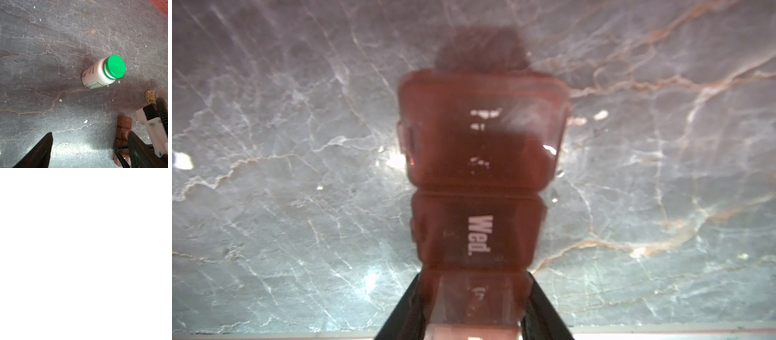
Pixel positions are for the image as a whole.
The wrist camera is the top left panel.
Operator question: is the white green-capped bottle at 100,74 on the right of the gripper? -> Yes.
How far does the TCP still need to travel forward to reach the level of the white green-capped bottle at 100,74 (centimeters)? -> 10.1 centimeters.
